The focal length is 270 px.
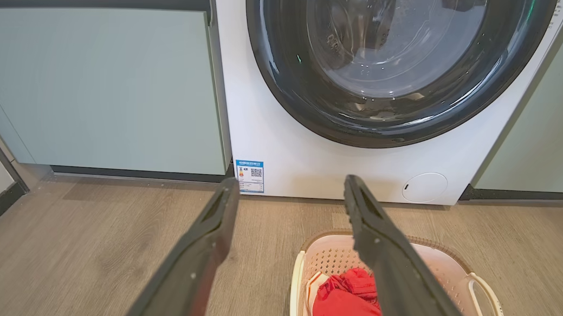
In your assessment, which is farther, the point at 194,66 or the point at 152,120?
the point at 152,120

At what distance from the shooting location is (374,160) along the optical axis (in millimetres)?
617

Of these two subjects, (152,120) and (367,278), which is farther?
(152,120)

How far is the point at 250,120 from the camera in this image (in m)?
0.576

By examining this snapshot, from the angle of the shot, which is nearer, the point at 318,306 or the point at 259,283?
the point at 318,306

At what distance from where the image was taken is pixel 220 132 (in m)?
0.613

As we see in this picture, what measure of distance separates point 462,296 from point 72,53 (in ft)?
2.731

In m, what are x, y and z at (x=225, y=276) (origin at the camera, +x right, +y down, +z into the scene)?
(-0.119, 0.252, 0.577)

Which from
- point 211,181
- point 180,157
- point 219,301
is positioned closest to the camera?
point 219,301

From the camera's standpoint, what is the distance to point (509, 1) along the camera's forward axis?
374 millimetres

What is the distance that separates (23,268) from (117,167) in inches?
11.23

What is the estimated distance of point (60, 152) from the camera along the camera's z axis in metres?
0.690

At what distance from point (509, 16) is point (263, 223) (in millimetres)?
646

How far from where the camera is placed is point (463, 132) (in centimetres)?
55.3

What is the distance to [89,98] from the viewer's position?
22.83 inches

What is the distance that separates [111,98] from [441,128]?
2.238ft

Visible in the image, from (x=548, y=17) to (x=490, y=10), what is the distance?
0.088 m

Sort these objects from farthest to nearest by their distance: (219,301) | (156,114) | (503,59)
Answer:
(156,114)
(219,301)
(503,59)

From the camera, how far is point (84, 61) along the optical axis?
526 millimetres

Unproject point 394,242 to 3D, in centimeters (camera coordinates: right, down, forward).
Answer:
(3.0, 2.3, 7.0)

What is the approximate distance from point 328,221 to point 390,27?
470mm

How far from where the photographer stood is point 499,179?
65.7 centimetres

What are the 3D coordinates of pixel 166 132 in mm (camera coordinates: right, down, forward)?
(-262, -59, 625)
